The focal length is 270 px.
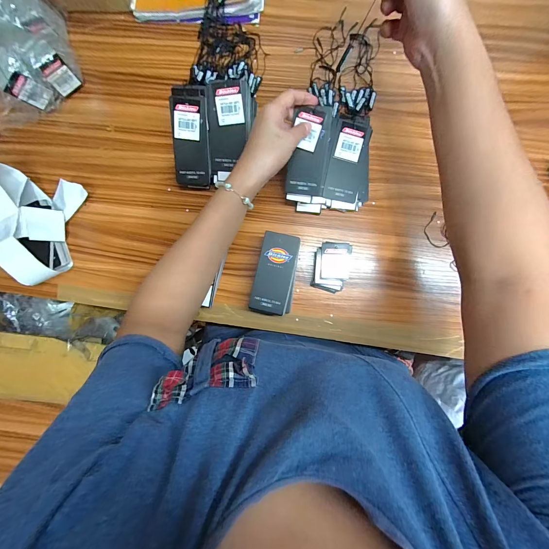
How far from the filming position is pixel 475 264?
9.86 inches

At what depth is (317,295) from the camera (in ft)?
1.330

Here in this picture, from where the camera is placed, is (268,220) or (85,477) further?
(268,220)

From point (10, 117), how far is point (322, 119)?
497 millimetres

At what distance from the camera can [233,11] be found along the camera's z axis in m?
0.417

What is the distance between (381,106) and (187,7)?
13.69 inches

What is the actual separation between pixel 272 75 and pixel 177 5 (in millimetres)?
194

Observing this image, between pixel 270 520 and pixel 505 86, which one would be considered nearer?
pixel 270 520

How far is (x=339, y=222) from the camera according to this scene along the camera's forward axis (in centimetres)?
40.7

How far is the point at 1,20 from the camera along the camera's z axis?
0.391m

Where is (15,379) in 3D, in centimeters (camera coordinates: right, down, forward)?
(-40.9, 16.6, 42.9)

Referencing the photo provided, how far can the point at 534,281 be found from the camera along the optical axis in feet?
0.714

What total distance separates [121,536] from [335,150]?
42.4 cm

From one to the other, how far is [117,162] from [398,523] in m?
0.542

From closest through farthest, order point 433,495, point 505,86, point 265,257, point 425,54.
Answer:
point 433,495, point 425,54, point 265,257, point 505,86

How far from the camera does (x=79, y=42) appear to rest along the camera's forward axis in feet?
1.492

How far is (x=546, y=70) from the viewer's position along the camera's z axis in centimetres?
39.7

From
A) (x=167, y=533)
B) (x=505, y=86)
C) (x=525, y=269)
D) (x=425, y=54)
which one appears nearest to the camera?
(x=167, y=533)

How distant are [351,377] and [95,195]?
45.8 cm

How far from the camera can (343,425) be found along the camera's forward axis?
0.176 m

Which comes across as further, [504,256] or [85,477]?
[504,256]

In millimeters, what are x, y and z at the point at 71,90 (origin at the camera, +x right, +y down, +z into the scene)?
(-322, -292, 431)

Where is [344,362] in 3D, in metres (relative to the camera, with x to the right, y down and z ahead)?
(0.067, 0.084, 0.259)
